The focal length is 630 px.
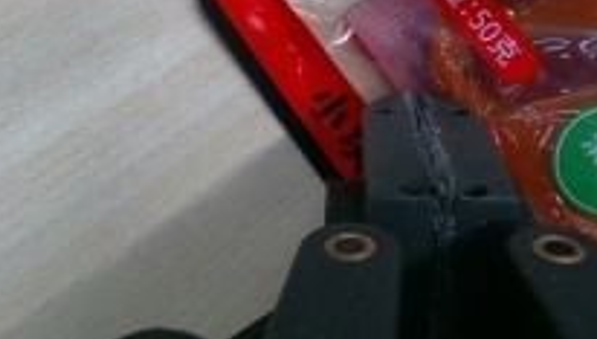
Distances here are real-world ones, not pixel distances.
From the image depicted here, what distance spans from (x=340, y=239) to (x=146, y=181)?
0.047 metres

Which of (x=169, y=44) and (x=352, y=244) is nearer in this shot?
(x=352, y=244)

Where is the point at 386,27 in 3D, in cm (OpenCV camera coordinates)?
(1.5, -2.3, 10.1)

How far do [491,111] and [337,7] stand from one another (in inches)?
1.20

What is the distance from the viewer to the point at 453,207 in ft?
0.252

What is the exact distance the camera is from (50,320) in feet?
0.336

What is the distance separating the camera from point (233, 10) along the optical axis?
114mm

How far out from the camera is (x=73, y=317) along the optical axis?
10.3 centimetres

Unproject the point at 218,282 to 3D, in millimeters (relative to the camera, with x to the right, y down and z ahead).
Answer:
(-13, 18, 107)

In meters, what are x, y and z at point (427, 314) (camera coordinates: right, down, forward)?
(0.016, 0.018, 0.080)

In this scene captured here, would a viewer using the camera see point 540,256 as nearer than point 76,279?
Yes

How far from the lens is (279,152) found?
0.373ft

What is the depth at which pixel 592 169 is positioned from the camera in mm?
93

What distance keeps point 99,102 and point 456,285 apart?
0.067 metres

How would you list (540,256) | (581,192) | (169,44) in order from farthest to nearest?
(169,44) > (581,192) > (540,256)

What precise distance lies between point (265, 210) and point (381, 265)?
0.045 m

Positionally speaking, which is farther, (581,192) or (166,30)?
(166,30)

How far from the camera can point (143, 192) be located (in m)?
0.108

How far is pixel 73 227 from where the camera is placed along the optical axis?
106mm

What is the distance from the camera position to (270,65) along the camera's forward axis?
0.351 feet

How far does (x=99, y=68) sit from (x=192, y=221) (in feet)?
0.103

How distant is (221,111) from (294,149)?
1.5cm

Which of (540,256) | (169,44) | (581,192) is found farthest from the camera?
(169,44)
